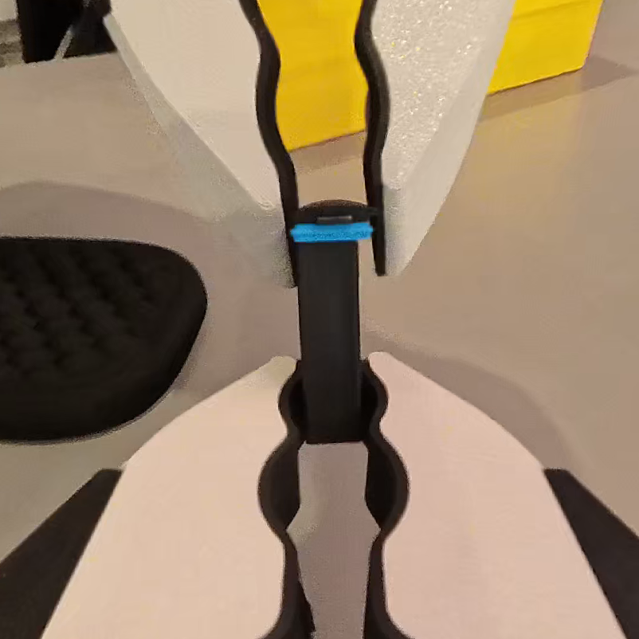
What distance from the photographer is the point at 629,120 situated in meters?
0.459

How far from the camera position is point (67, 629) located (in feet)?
0.223

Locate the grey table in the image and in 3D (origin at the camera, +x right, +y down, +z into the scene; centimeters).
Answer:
[588,319], at (12.3, 0.4, 29.4)

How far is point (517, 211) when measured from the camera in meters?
0.375

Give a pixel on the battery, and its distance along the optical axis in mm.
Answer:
[326, 328], 109 mm

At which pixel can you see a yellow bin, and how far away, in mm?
(554, 5), 486 mm

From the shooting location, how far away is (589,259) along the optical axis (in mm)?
331

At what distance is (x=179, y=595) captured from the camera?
7.2 centimetres

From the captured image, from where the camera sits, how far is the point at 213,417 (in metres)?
0.106
